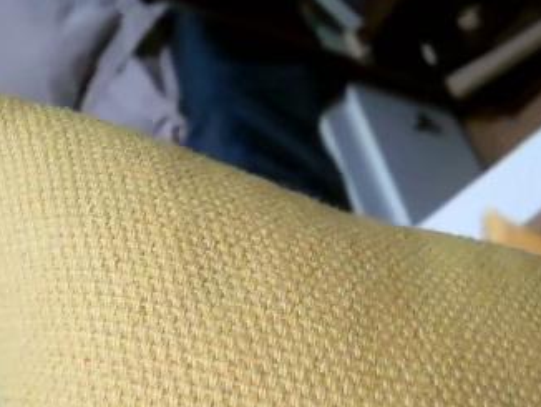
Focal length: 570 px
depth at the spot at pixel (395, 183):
27.8 in.
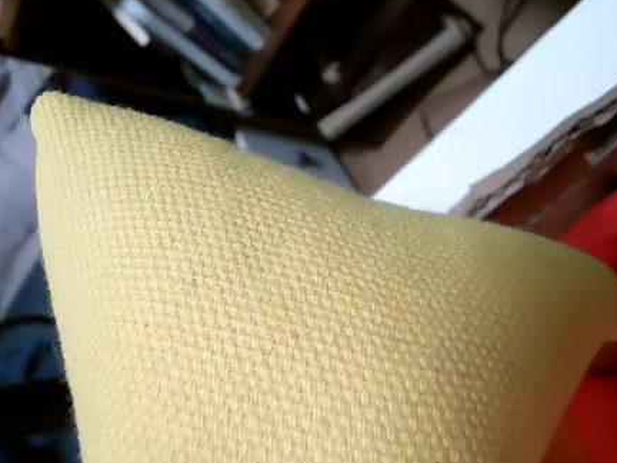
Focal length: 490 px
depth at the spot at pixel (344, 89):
27.9 in.
